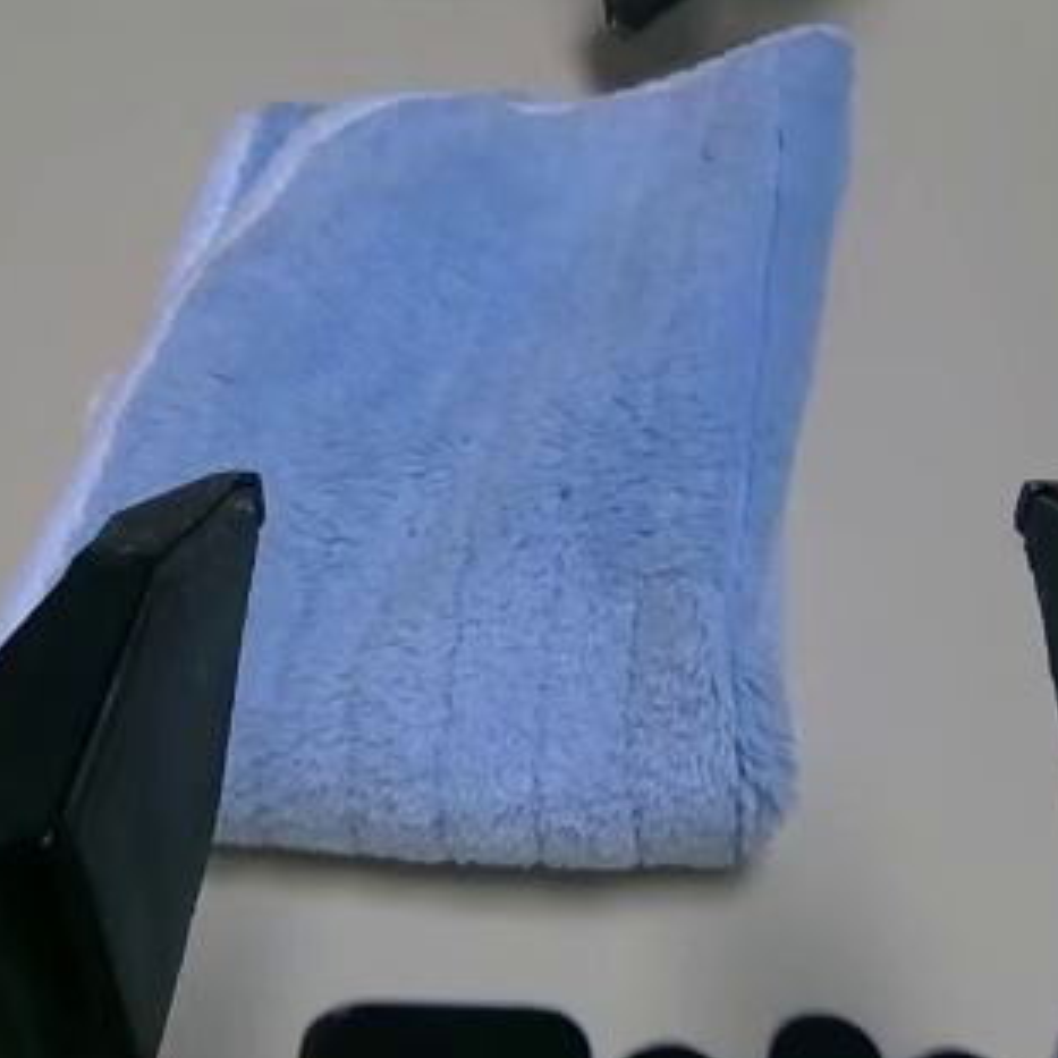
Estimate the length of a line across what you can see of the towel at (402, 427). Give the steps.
True span ≈ 13.8 cm
Edges: (99, 403), (791, 460)
Span in pixels = sqrt((791 - 99)^2 + (460 - 403)^2) = 694 px
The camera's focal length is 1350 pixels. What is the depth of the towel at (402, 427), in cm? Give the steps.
Distance = focal length * true span / span in pixels = 1350 * 13.8 / 694 = 26.8 cm
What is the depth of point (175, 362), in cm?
27.9
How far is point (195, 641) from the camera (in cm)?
10.4
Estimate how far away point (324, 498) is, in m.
0.251
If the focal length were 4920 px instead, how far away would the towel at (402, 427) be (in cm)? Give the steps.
Distance = focal length * true span / span in pixels = 4920 * 13.8 / 694 = 97.8 cm
